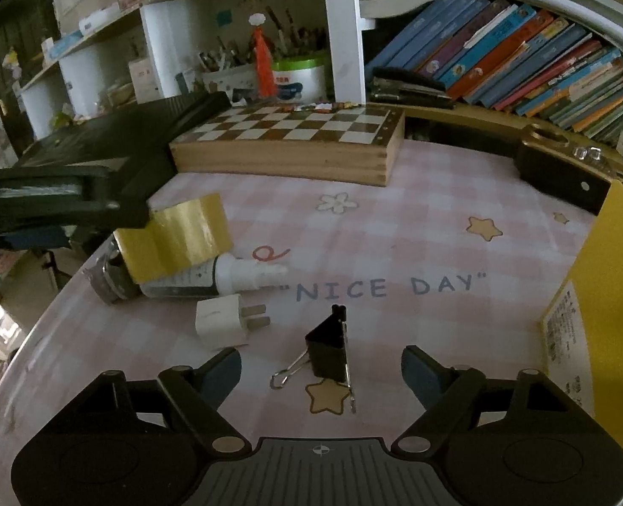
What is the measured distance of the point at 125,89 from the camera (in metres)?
0.65

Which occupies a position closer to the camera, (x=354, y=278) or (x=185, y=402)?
(x=185, y=402)

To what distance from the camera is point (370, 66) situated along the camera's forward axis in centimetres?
40.9

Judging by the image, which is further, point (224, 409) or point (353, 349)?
point (353, 349)

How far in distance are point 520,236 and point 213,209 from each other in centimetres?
25.2

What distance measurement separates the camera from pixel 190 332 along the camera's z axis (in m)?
0.20

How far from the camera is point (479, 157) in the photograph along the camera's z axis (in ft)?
1.15

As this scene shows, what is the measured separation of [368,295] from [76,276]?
0.29 m

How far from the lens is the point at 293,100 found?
0.48 metres

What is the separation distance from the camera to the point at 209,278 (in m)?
0.20

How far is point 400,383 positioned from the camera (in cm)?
16.0

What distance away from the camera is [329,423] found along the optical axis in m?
0.15

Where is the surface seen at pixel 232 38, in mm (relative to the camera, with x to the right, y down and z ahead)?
(-189, -509, 609)

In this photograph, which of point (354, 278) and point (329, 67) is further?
point (329, 67)

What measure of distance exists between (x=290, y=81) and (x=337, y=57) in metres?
0.12

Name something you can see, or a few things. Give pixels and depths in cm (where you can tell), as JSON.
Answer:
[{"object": "binder clip", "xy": [328, 356], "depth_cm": 14.8}, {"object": "chessboard box", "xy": [287, 152], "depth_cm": 31.9}, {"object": "yellow box", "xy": [618, 305]}]

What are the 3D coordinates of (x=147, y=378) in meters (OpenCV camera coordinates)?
(-0.109, 0.080, 0.177)

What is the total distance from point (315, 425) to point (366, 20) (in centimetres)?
44.9
